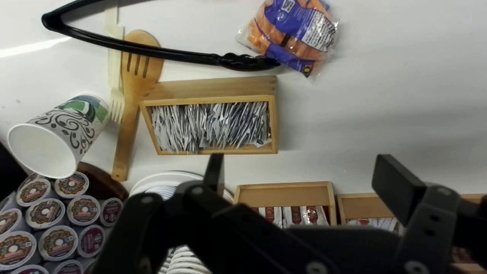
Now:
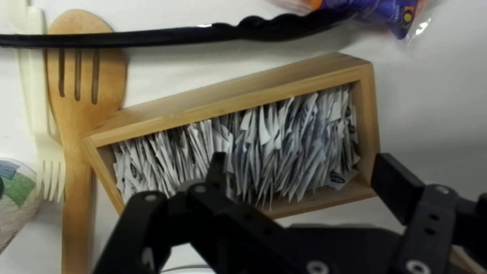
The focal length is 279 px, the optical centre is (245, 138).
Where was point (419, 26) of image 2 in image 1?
[317, 73]
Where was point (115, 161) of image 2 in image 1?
[152, 112]
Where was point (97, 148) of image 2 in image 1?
[145, 106]
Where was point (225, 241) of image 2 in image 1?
on the gripper
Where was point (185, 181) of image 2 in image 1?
[183, 129]
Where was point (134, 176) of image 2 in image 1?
[160, 122]
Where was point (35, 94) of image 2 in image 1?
[114, 67]
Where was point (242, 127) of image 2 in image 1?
[213, 109]
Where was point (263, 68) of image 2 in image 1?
[235, 76]
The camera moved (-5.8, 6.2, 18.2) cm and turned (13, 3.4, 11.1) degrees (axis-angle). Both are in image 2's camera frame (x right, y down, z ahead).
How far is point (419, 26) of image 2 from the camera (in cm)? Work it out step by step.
Same point in image 1: (317, 73)
Lens distortion: small
With the camera's turn undone = (317, 73) rotated by (-13, -3.4, -11.1) degrees = (290, 127)
Disparity in x = 290 - 419 = -129 px
Pixels from centre = 290 - 245 = 45 px
Depth = (focal length * move right - pixels from centre * move ahead) / disparity = (279 * (-5.8) - 45 * 18.2) / (-129) = (-1618.2 - 819) / (-129) = -2437.2 / (-129) = 18.9 cm
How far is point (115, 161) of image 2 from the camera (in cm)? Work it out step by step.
Same point in image 1: (152, 112)
Lens distortion: small
With the camera's turn undone = (152, 112) rotated by (-13, -3.4, -11.1) degrees = (135, 196)
Disparity in y = 196 - 161 = 35 px
Pixels from centre = 196 - 138 = 58 px
Depth = (focal length * move down - pixels from centre * move ahead) / disparity = (279 * 6.2 - 58 * 18.2) / 35 = (1729.8 - 1055.6) / 35 = 674.2 / 35 = 19.3 cm
